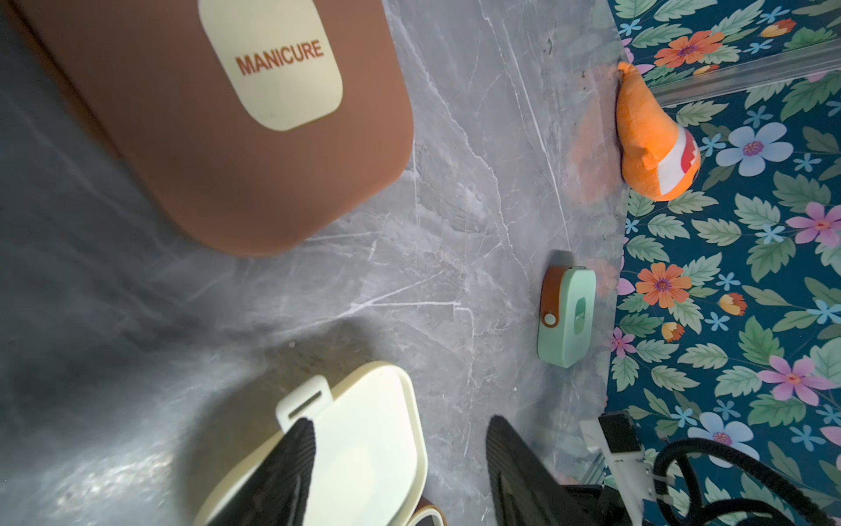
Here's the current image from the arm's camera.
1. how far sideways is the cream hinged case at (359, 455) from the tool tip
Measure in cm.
2.5 to the left
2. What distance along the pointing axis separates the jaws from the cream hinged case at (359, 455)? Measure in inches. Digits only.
1.3
